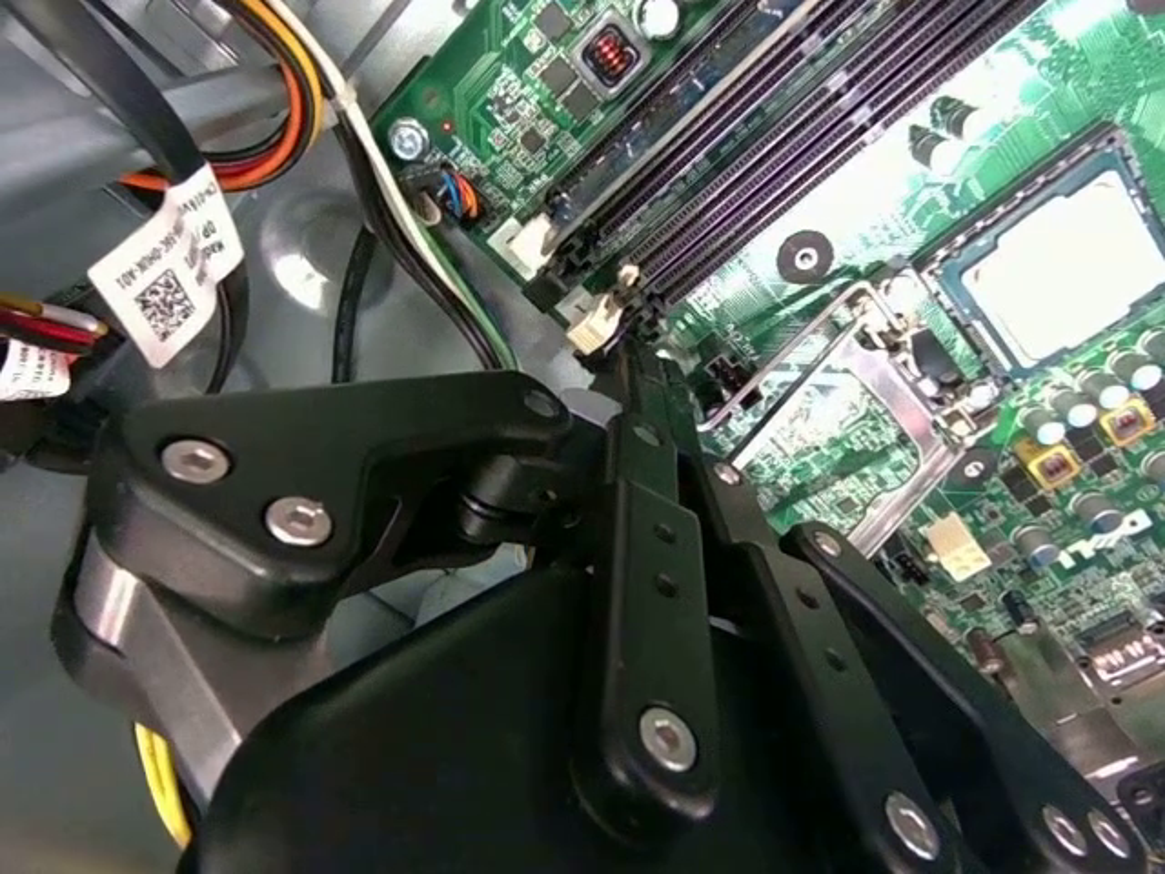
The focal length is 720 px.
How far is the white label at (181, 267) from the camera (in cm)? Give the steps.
True size ≈ 1.2 cm
Opposite edges: (142, 228), (215, 301)
Apparent size = √((215 - 142)² + (301 - 228)²) = 103 px
Distance from the camera = focal length · true size / apparent size = 720 · 1.2 / 103 = 8.4 cm
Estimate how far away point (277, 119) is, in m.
0.120
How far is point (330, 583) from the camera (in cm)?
7.0
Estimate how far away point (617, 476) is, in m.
0.104
